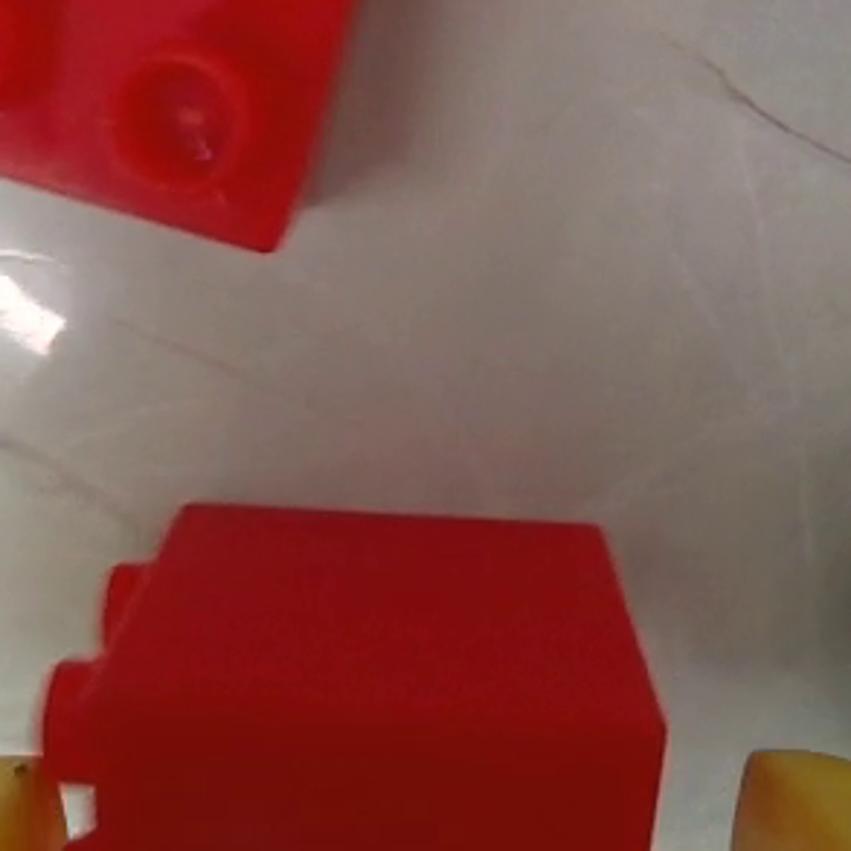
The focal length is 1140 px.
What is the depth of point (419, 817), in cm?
7.6
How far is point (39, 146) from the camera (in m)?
0.07
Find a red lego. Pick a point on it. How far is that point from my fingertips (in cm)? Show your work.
Where the fingertips would meet: pixel (396, 815), depth ≈ 9.3 cm
Red lego: pixel (364, 742), depth ≈ 7.5 cm
Forward = object depth - fingertip depth = 7.5 - 9.3 = -1.8 cm
Right of the fingertips ≈ -0.2 cm
Down from the fingertips ≈ -1.2 cm
Distance = √(forward² + right² + down²) = √((-1.8)² + (-0.2)² + (-1.2)²) = 2.2 cm
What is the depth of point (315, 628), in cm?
8.4
